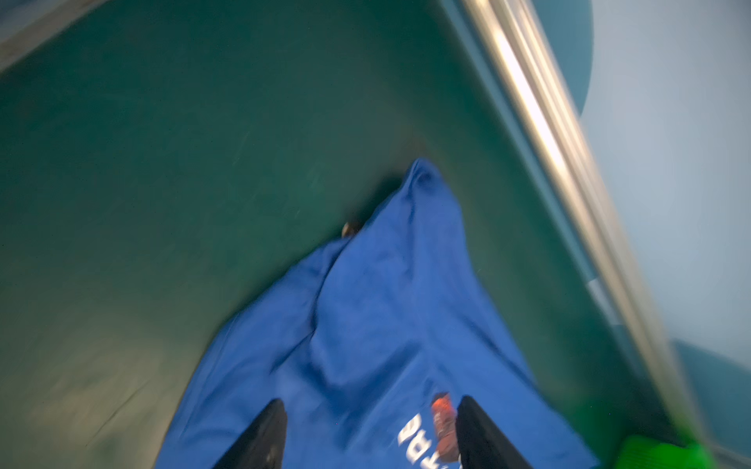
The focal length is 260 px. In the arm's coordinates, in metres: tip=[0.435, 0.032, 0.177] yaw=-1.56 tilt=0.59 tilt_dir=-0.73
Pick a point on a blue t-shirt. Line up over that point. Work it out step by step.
Blue t-shirt: pixel (386, 324)
Spot straight below the gripper: (297, 292)
Error right in the picture ~ 0.096 m
Error up in the picture ~ -0.045 m
Picture right, in the arm's axes = (cos(yaw), sin(yaw)) = (cos(-1.56), sin(-1.56)) = (0.011, -1.000)
Picture up, in the arm's axes = (-sin(yaw), cos(yaw)) = (1.000, 0.011)
Move = error right * picture right + error up * picture up = 0.096 * (0.011, -1.000) + (-0.045) * (1.000, 0.011) = (-0.044, -0.096) m
Target = tip + move = (0.435, 0.032) + (-0.044, -0.096) = (0.391, -0.064) m
Length of the move = sqrt((-0.044)**2 + (-0.096)**2) = 0.106 m
Lined up before moving (within 0.02 m)? 0.106 >= 0.02, so no
